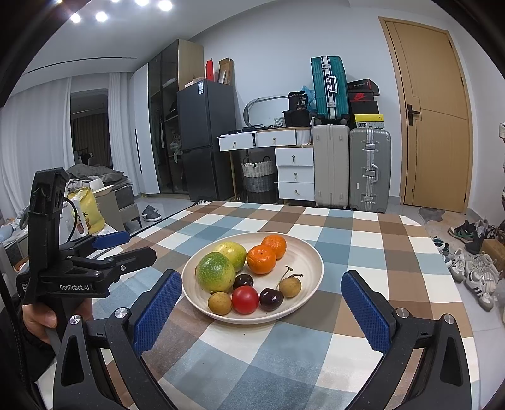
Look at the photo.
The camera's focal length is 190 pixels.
<question>will need to grip the green fruit located at (x=214, y=269), how wide is it
Measure in cm. Reply in plain English.</question>
<answer>I'd estimate 4.7 cm.</answer>
<question>the cream plate located at (x=300, y=255) vs the green fruit located at (x=214, y=269), which is further away
Reply in plain English.</question>
<answer>The cream plate, by depth.</answer>
<question>camera to the red tomato distance pls
Measure in cm. Reply in plain English.</question>
<answer>19.8 cm from the camera.</answer>
